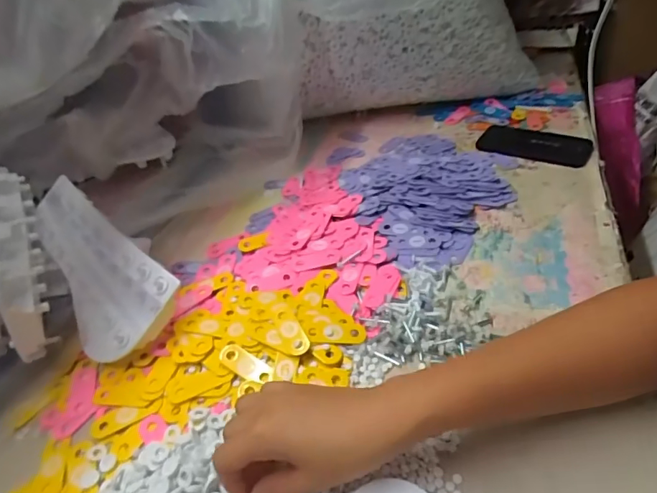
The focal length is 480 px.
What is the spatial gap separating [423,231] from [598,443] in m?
0.307

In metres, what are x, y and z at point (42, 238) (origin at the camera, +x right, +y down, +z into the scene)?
(-0.327, -0.009, 0.568)

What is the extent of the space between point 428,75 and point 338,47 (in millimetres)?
178

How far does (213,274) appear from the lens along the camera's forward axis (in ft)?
1.976

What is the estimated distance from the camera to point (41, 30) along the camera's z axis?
0.446 metres

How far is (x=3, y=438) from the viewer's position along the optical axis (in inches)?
18.26

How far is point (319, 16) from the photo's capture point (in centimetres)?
71.4

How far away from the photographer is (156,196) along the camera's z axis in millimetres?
702

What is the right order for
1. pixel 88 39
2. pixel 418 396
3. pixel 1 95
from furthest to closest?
pixel 88 39 → pixel 1 95 → pixel 418 396

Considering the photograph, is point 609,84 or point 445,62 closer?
point 445,62

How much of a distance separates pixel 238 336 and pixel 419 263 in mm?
223

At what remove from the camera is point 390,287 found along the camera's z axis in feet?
1.762

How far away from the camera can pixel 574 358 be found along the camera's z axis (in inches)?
13.87

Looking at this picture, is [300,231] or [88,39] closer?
[88,39]

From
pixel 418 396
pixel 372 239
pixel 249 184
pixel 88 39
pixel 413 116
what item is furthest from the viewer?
pixel 413 116

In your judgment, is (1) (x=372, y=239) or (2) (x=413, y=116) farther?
(2) (x=413, y=116)

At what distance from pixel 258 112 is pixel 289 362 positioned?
464mm

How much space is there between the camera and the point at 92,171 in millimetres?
753

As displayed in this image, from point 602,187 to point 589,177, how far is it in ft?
0.118

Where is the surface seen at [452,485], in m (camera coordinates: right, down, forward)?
(0.095, 0.184, 0.368)

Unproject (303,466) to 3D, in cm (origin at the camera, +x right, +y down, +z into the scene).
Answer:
(-1.7, 15.4, 34.0)

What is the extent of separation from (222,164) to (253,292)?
355 mm

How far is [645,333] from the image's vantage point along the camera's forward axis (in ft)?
1.144
